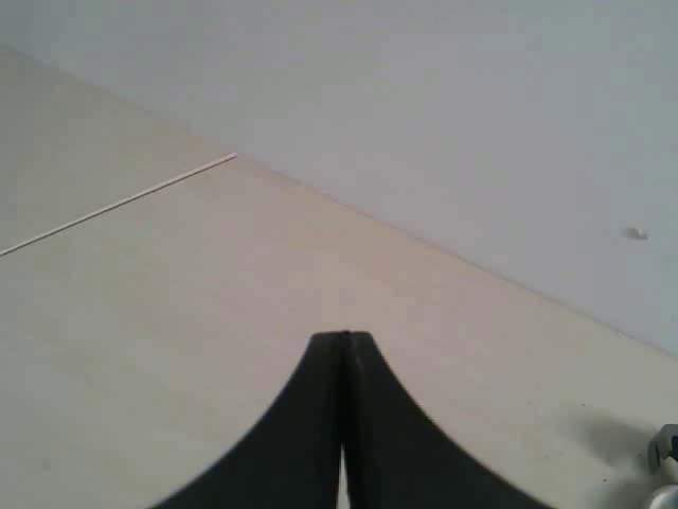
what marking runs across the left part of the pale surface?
A thin, straight, light line
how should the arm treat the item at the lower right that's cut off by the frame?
Move the camera to see it fully before grasping
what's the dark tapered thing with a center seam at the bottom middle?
Most likely the robot's own gripper
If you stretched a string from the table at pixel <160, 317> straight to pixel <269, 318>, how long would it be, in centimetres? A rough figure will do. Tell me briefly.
Close to 9 cm.
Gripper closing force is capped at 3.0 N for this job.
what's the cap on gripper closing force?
3.0 N
